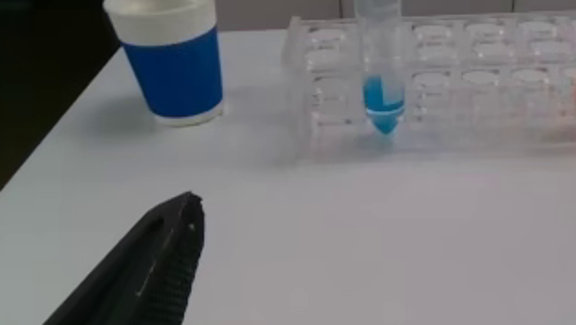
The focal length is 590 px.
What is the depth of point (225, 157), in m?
0.428
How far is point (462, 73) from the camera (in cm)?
38.8
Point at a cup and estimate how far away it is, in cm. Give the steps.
Position in the image: (177, 94)
Edge pixels: (126, 56), (217, 48)
Apparent size = √((217 - 126)² + (56 - 48)²) = 91 px
Actual size ≈ 6.5 cm
Depth = focal length · actual size / apparent size = 590 · 6.5 / 91 = 42.1 cm
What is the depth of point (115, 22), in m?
0.413
